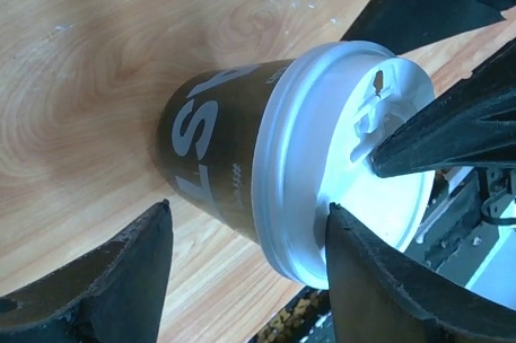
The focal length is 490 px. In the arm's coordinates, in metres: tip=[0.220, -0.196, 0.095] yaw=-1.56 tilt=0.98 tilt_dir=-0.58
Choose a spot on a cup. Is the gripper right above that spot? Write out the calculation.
Cup: pixel (272, 128)
Where the gripper would land: (248, 213)
Error right in the picture ≈ 0.002 m
Error up in the picture ≈ 0.026 m
Picture right, in the arm's axes = (cos(yaw), sin(yaw)) = (cos(-1.56), sin(-1.56)) = (0.011, -1.000)
Picture up, in the arm's axes = (-sin(yaw), cos(yaw)) = (1.000, 0.011)
Move = error right * picture right + error up * picture up = 0.002 * (0.011, -1.000) + 0.026 * (1.000, 0.011) = (0.026, -0.002) m
New position = tip + move = (0.220, -0.196) + (0.026, -0.002) = (0.246, -0.198) m
Distance to move = sqrt(0.026^2 + (-0.002)^2) = 0.026 m
Lined up (within 0.02 m)? 0.026 >= 0.02, so no
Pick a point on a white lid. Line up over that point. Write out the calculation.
White lid: pixel (329, 120)
Where the gripper would land: (248, 213)
Error right in the picture ≈ 0.015 m
Error up in the picture ≈ 0.029 m
Picture right, in the arm's axes = (cos(yaw), sin(yaw)) = (cos(-1.56), sin(-1.56)) = (0.011, -1.000)
Picture up, in the arm's axes = (-sin(yaw), cos(yaw)) = (1.000, 0.011)
Move = error right * picture right + error up * picture up = 0.015 * (0.011, -1.000) + 0.029 * (1.000, 0.011) = (0.029, -0.015) m
New position = tip + move = (0.220, -0.196) + (0.029, -0.015) = (0.249, -0.211) m
Distance to move = sqrt(0.029^2 + (-0.015)^2) = 0.033 m
Lined up to begin with (within 0.02 m)? 0.033 >= 0.02, so no
